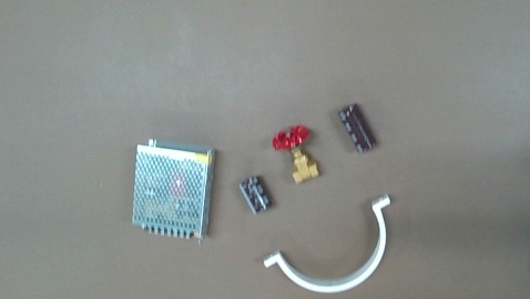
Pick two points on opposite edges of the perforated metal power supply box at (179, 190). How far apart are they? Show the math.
Physical size ~ 10.5 cm
Opposite edges: (134, 186), (209, 193)
Apparent size = sqrt((209 - 134)**2 + (193 - 186)**2) = 75 px
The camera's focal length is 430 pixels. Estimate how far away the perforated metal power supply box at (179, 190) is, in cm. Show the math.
Distance = focal length * physical size / apparent size = 430 * 10.5 / 75 = 60.2 cm
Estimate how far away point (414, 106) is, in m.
0.59
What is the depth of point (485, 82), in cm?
57.6
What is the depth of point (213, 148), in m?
0.61
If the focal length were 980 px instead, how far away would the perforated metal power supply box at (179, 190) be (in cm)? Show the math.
Distance = focal length * physical size / apparent size = 980 * 10.5 / 75 = 137.2 cm
